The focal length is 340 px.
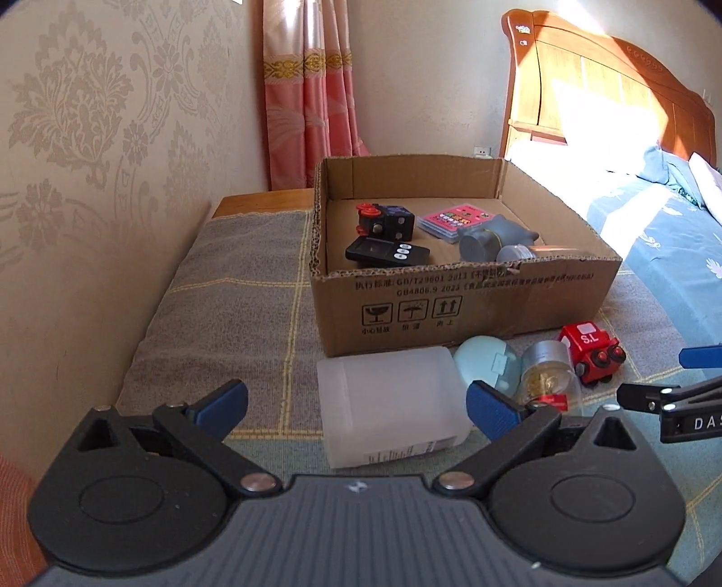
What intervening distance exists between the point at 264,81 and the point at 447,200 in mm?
689

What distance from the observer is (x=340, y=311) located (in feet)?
0.706

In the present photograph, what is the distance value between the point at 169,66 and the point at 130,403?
366 mm

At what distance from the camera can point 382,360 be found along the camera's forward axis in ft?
0.651

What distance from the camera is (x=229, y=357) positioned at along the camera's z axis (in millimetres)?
241

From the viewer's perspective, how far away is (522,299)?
0.226 metres

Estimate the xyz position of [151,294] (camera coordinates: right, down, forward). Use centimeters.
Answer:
(-20.9, -0.8, 29.8)

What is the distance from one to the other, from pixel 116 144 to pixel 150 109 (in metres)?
0.080

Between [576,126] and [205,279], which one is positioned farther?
[576,126]

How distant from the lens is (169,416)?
0.264 ft

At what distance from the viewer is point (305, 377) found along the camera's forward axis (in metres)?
0.235

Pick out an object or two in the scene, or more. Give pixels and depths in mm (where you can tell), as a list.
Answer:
- frosted white container (391, 404): 175 mm
- pink card pack (451, 221)
- black remote (388, 252): 284 mm
- mint round case (485, 364): 216 mm

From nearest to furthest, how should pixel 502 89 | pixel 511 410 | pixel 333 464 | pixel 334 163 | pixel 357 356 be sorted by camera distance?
pixel 511 410
pixel 333 464
pixel 357 356
pixel 334 163
pixel 502 89

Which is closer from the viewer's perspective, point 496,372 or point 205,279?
point 496,372

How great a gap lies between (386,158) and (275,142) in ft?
1.771

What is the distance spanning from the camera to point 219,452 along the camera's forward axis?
2.70 inches

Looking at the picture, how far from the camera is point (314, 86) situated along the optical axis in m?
0.714

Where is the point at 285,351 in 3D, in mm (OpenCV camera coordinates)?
(-54, 38, 253)
